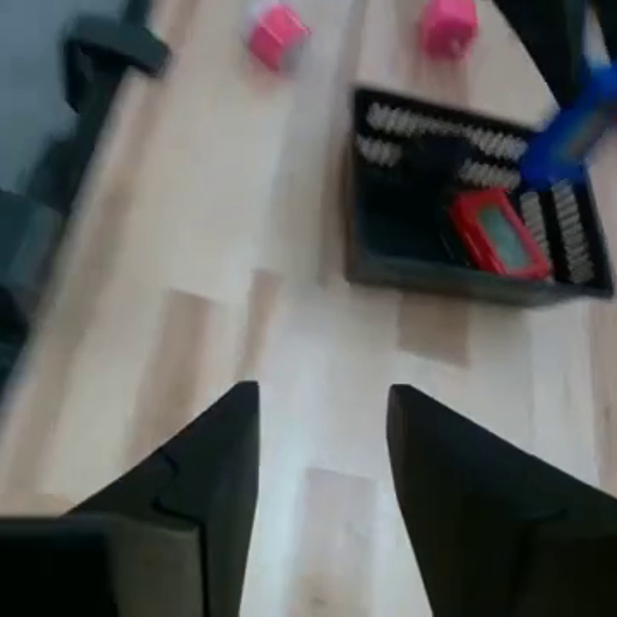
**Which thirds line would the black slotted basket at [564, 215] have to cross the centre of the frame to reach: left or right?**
Left

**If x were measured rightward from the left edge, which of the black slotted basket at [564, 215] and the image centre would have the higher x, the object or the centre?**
The object

